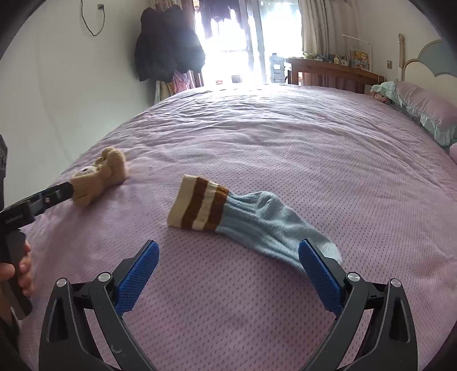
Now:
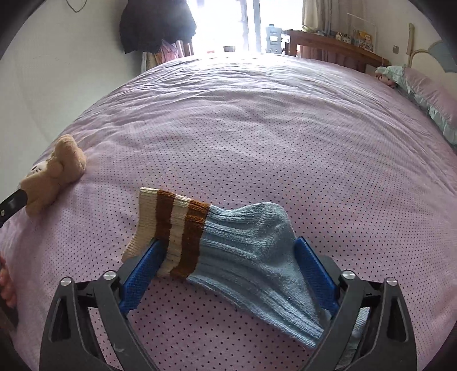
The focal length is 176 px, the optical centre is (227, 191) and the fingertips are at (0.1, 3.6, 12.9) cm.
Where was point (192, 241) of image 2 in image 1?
[218, 206]
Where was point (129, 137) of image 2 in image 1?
[163, 155]
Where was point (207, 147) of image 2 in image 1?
[224, 161]
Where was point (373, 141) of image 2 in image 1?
[350, 152]
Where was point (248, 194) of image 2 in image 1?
[251, 186]
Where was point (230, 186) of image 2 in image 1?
[240, 182]
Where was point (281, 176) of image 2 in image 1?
[273, 176]
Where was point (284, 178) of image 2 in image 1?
[275, 177]
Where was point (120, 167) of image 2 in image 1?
[161, 173]
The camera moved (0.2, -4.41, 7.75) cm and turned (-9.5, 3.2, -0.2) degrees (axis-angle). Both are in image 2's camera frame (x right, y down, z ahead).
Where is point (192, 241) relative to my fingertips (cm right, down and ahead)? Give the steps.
Same point in image 1: (218, 206)
Lens distortion: small
Without the rotation = (218, 206) rotated by (9.5, -3.2, 0.2) degrees = (208, 177)
Shift in y = 177 - 241 = -64 px
Pixels from centre = 177 - 191 = -14 px
Depth = (focal length × move down - pixels from centre × move ahead) / shift = (176 × (-4.41) - (-14) × 7.75) / (-64) = (-776.16 - (-108.5)) / (-64) = -667.66 / (-64) = 10.4 cm
Right of the camera ≈ -2.2 cm
Down from the camera ≈ 3.1 cm
Offset = (right, down, depth) - fingertips = (-2.2, 3.1, 10.4) - (0.1, 3.6, 12.9) = (-2.3, -0.5, -2.5) cm
Would closing now pinch that exact spot? maybe
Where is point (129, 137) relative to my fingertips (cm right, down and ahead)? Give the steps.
Same point in image 1: (163, 155)
Lens distortion: too large to triangulate
Estimated depth ≈ 21.7 cm
Right of the camera ≈ -14.1 cm
Down from the camera ≈ -7.8 cm
Offset = (right, down, depth) - fingertips = (-14.1, -7.8, 21.7) - (0.1, 3.6, 12.9) = (-14.2, -11.4, 8.8) cm
Would closing now pinch that exact spot? no
